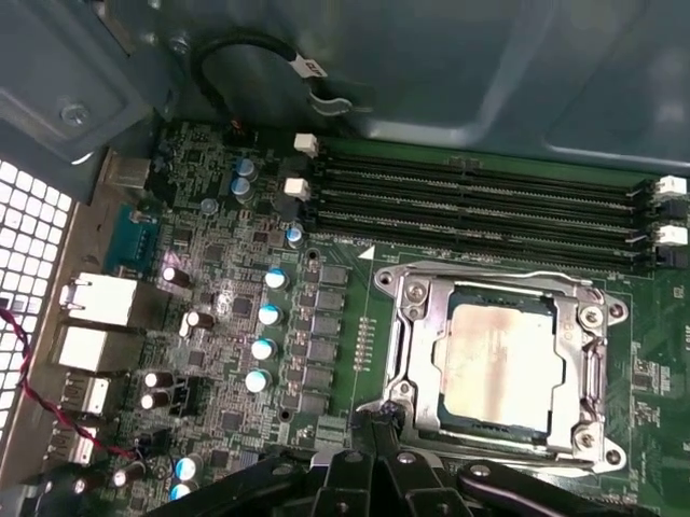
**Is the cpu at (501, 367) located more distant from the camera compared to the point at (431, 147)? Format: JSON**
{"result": false}

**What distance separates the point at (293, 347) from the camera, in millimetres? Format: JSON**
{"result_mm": 175}

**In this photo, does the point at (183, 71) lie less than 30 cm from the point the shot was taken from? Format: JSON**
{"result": true}

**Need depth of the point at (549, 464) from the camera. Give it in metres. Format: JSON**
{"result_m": 0.159}

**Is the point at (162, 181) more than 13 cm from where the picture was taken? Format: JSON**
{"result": true}

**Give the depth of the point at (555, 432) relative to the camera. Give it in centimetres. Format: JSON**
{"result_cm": 15.9}

